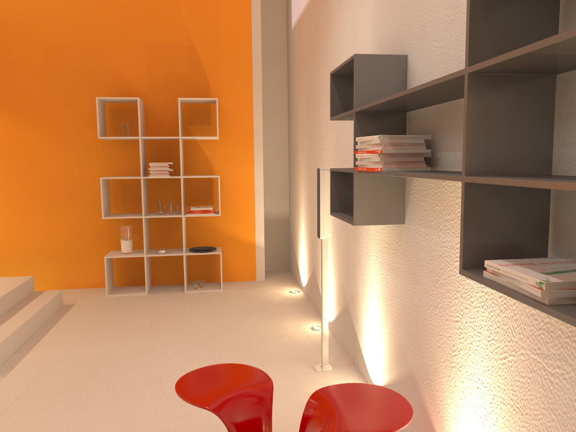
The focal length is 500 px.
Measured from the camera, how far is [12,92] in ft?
16.8

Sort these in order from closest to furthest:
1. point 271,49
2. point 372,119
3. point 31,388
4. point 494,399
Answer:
point 494,399, point 372,119, point 31,388, point 271,49

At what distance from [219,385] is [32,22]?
4.65 meters

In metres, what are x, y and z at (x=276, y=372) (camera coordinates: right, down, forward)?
(-0.07, 1.02, 3.23)

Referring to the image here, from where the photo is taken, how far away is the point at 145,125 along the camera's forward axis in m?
5.35

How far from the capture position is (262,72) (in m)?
5.96

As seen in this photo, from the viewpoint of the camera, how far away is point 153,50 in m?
5.28

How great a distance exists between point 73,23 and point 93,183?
1.65 metres

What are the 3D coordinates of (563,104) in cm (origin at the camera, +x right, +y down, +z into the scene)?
(71, -29, 129)

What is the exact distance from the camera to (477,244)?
1.33 meters

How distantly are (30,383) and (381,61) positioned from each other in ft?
9.20

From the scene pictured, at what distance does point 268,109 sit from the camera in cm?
602

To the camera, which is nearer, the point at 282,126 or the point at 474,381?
the point at 474,381

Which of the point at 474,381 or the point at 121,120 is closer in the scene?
the point at 474,381

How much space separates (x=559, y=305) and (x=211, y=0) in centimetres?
516

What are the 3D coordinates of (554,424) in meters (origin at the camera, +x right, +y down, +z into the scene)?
(0.73, 0.57, 1.36)

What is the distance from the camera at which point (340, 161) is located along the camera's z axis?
356 cm

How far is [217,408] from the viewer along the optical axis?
1894mm

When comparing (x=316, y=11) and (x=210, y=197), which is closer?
(x=316, y=11)

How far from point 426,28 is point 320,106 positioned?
2.10 m

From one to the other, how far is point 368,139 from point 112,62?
4054mm

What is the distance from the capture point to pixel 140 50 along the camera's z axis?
526 cm

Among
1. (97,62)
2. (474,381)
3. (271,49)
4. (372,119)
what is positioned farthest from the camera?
(271,49)
